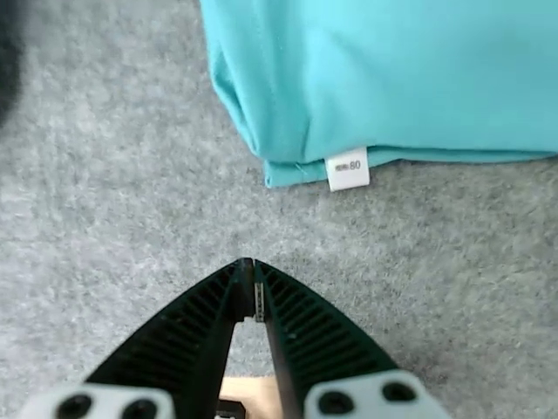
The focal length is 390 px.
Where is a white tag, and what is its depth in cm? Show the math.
Position in the image: (348, 170)
Edges: (327, 173), (368, 165)
Span in the image = √((368 - 327)² + (173 - 165)²) = 42 px
True span ≈ 1.5 cm
Distance from the camera = focal length × true span / span in the image = 390 × 1.5 / 42 = 13.9 cm
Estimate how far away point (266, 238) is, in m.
0.165
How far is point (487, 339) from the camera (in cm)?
18.7
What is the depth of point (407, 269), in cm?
17.1
